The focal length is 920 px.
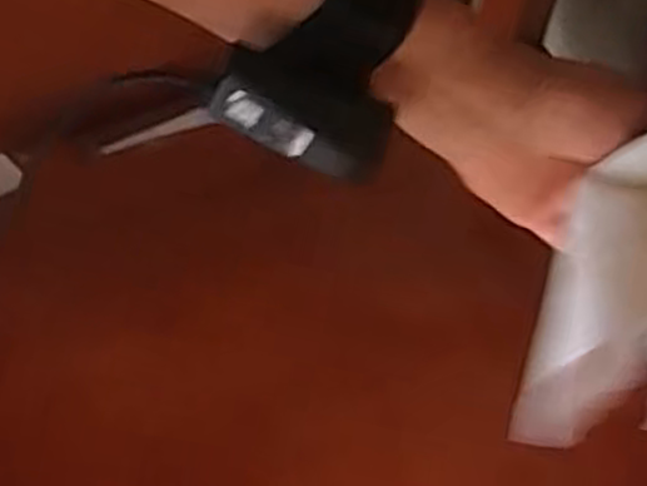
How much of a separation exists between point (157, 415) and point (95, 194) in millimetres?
164

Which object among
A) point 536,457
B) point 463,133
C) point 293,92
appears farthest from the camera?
point 536,457

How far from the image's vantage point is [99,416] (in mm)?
559

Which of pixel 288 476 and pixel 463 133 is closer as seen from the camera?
pixel 463 133

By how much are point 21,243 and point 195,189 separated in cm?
12.4

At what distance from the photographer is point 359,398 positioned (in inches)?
22.25

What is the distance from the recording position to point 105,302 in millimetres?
588

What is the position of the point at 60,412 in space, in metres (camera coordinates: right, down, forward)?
(-0.158, 0.102, 0.560)

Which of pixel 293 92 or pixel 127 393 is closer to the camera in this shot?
pixel 293 92

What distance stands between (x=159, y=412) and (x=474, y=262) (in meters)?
0.216

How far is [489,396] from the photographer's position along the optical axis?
0.556 metres

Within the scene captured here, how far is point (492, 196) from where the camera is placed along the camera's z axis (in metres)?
0.423

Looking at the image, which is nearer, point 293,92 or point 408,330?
point 293,92

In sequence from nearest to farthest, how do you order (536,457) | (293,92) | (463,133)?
(293,92), (463,133), (536,457)

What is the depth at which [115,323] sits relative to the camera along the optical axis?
58.2 centimetres

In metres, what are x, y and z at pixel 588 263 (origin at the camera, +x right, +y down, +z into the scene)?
(0.112, 0.009, 0.380)

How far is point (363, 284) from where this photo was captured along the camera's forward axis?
58.3 centimetres

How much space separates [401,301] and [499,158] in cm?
19.5

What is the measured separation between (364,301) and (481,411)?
100 millimetres

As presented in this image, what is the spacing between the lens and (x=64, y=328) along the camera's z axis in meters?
0.584

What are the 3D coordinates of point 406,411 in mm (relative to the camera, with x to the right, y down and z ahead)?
(51, 104, 561)

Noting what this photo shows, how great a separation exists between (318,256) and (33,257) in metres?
0.190

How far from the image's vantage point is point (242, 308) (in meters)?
0.585
